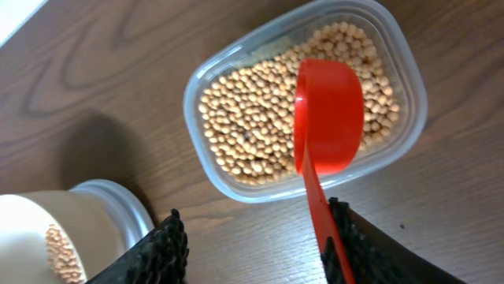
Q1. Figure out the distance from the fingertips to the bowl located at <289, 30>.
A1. That's about 15 centimetres.

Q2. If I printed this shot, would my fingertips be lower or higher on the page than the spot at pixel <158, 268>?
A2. In the shot, the fingertips appear higher than the spot at pixel <158, 268>.

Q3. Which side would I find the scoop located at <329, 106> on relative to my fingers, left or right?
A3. Right!

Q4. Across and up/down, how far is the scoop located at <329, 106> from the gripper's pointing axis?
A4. It's 4 centimetres right and 3 centimetres up.

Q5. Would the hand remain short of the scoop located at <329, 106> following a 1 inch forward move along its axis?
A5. yes

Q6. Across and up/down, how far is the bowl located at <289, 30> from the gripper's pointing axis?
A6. Move the gripper 3 centimetres right and 7 centimetres up.

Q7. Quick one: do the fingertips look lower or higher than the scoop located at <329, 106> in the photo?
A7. The fingertips are lower in the photo.

